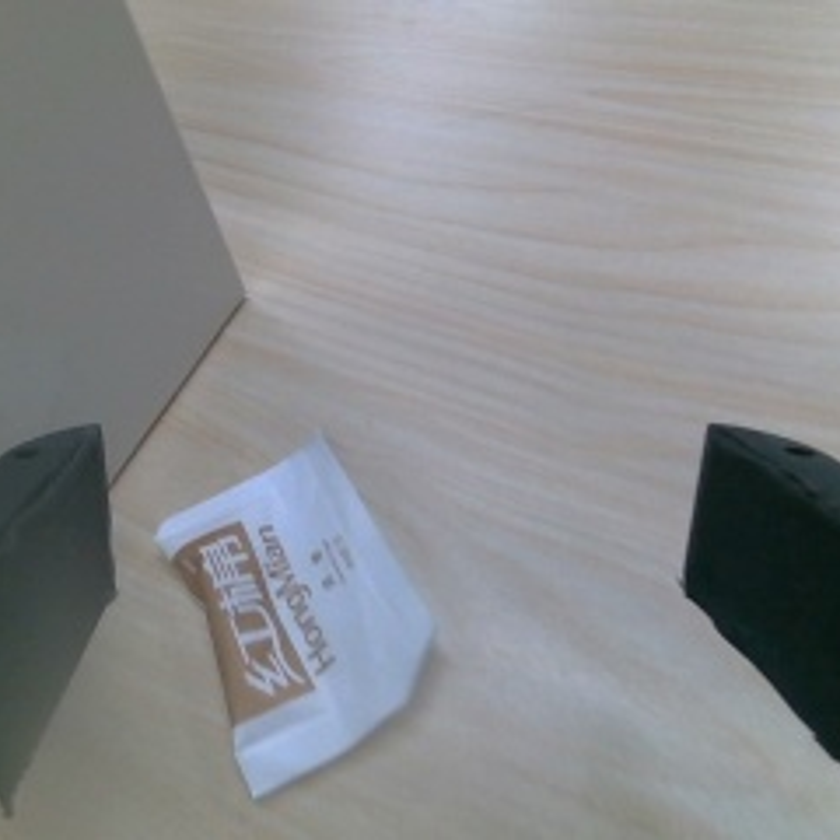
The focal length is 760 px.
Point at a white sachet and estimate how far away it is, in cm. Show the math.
Pixel: (299, 614)
Opposite edges: (228, 489), (360, 740)
Apparent size = √((360 − 228)² + (740 − 489)²) = 284 px
True size ≈ 6.8 cm
Depth = focal length × true size ÷ apparent size = 760 × 6.8 ÷ 284 = 18.2 cm
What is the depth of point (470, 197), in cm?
23.8
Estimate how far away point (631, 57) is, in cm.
25.9
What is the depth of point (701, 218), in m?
0.215
